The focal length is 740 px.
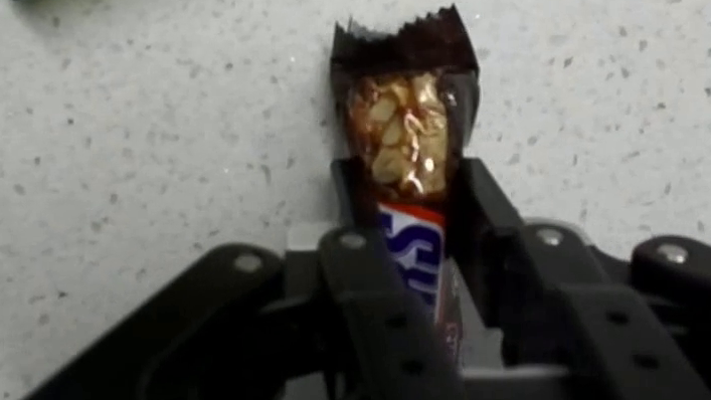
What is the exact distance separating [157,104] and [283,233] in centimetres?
4.6

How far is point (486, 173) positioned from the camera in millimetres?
163

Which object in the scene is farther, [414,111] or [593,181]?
[593,181]

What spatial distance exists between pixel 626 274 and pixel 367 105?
0.225ft

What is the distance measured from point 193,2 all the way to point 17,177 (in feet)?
0.205

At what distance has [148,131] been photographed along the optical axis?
17.9cm

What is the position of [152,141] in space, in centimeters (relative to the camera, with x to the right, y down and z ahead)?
(-5.1, -1.5, 18.0)

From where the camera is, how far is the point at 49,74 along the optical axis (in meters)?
0.172

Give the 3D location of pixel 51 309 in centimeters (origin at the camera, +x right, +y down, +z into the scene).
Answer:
(-7.9, 2.8, 18.7)

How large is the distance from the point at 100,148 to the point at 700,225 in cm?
15.6

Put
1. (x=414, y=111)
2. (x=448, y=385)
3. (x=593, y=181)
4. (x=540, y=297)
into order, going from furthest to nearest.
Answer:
(x=593, y=181)
(x=414, y=111)
(x=540, y=297)
(x=448, y=385)

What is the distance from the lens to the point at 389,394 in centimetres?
8.8

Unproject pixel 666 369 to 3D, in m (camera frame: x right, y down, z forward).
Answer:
(0.037, 0.020, 0.097)

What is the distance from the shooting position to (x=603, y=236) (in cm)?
20.2

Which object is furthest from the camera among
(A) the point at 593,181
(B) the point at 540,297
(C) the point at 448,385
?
(A) the point at 593,181

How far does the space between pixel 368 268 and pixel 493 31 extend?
0.286ft

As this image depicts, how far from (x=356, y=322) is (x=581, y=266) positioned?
4.5cm

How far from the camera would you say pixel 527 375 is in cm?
10.4

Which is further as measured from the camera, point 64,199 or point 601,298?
point 64,199

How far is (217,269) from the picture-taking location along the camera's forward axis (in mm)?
119

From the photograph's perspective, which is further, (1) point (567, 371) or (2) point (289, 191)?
(2) point (289, 191)

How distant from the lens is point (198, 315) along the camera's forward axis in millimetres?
107

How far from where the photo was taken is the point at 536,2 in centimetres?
18.3
